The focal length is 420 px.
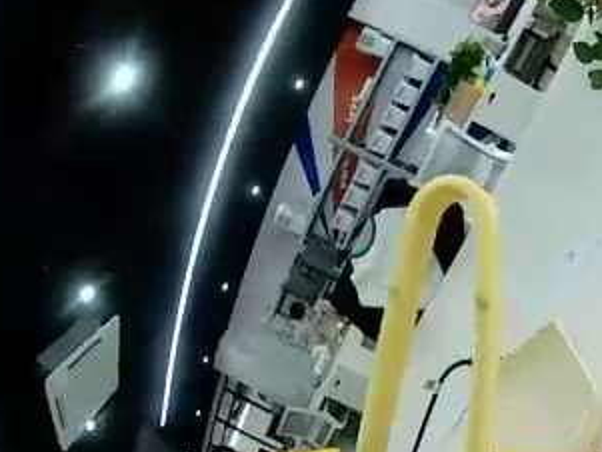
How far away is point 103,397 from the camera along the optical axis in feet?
10.32

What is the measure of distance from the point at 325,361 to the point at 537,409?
12.805 feet

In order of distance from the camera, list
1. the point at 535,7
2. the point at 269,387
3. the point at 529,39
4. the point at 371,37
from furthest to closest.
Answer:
the point at 269,387 > the point at 371,37 > the point at 529,39 > the point at 535,7

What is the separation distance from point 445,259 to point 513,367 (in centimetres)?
71.9

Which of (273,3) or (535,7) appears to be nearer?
(535,7)

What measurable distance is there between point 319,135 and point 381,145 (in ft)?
2.90

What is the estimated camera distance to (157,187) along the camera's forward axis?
349.0 cm

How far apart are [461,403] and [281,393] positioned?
556.9 cm

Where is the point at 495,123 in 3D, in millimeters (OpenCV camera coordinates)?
(1173, -670, 2368)

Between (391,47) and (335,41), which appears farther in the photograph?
(335,41)

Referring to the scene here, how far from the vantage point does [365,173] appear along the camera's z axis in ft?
16.01

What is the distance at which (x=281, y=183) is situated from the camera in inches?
216.63

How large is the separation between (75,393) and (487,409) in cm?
342.7

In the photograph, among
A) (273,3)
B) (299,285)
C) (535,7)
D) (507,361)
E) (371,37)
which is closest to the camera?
(507,361)

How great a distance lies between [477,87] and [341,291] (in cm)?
187.7

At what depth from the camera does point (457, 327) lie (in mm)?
700

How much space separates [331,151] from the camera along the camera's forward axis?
204.87 inches

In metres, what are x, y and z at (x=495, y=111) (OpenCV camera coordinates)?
(1.165, -0.745, 2.349)

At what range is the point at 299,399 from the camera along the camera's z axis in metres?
5.60

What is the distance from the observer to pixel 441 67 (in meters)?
4.24

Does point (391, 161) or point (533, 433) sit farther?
point (391, 161)

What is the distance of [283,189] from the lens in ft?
18.07

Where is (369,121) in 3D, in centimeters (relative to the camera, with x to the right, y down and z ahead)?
(75.9, -124.3, 481.5)
